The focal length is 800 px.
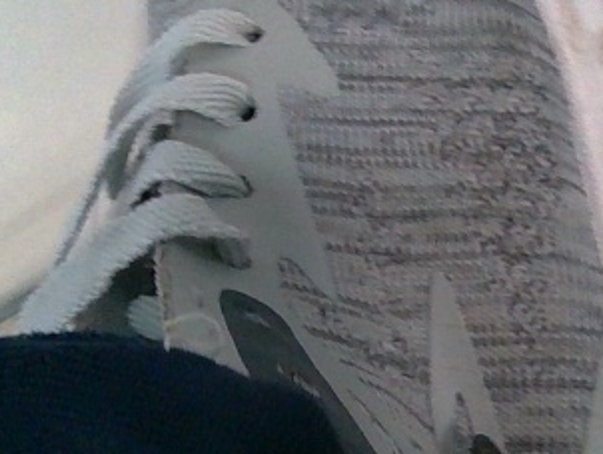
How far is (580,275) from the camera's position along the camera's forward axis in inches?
4.41

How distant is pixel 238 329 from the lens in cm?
8.7

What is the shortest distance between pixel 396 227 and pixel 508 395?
0.028 m

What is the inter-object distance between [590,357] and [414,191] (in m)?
0.034

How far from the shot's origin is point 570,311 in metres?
0.109

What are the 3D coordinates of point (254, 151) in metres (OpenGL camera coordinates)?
(-0.006, 0.010, -0.111)

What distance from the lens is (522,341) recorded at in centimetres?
10.7

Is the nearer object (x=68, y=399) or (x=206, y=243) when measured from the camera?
(x=68, y=399)

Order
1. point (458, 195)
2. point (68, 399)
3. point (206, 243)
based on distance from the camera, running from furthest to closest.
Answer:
point (458, 195), point (206, 243), point (68, 399)

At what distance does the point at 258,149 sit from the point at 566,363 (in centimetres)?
5.1

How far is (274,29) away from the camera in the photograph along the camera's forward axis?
12.9 centimetres

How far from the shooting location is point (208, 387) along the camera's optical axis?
2.74 inches

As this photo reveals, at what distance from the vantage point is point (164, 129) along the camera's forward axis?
107mm

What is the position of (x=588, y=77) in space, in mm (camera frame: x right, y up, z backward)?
(44, 23, -121)

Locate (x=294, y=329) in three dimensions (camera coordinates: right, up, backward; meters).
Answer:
(-0.001, -0.012, -0.094)

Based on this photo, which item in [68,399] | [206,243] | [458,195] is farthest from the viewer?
[458,195]

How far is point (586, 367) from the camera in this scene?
0.105 m

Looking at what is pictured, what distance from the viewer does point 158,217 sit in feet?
0.298

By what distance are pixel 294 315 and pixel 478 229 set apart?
0.034 metres

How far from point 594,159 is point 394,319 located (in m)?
0.039

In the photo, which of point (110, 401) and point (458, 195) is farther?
point (458, 195)

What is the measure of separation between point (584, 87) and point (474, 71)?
17 millimetres

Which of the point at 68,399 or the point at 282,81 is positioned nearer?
the point at 68,399
